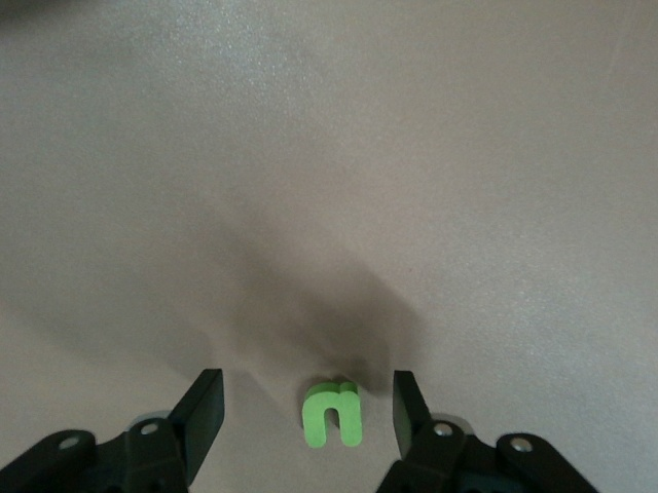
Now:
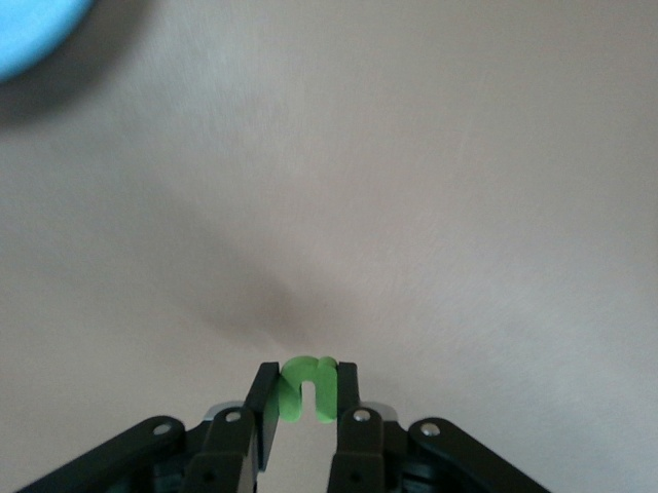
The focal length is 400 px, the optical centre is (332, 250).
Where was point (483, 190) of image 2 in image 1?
[636, 125]
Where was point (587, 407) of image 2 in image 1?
out of view
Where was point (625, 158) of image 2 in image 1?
out of view
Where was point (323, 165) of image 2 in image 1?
[419, 84]
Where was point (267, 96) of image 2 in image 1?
out of view
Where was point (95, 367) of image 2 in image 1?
[116, 336]
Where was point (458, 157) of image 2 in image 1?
[605, 77]
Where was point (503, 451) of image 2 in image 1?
[624, 465]
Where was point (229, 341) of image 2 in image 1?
[284, 312]
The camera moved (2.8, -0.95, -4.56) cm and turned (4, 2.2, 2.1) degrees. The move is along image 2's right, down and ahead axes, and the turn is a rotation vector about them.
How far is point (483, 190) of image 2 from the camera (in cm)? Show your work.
Same point in image 1: (636, 125)
Lens distortion: small
Corrected for the turn = (636, 125) rotated by (-4, -2.2, -2.1) degrees = (603, 148)
Shift in x = 603 - 483 = 120 px
Pixels from centre = 603 - 332 = 271 px
Depth = (focal length × move right - pixels from centre × move ahead) / shift = (400 × 2.8 - 271 × (-4.56)) / 120 = (1120 - (-1235.76)) / 120 = 2355.76 / 120 = 19.6 cm
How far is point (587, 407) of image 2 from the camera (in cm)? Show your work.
Same point in image 1: out of view, so can't triangulate
Depth ≈ 20.5 cm
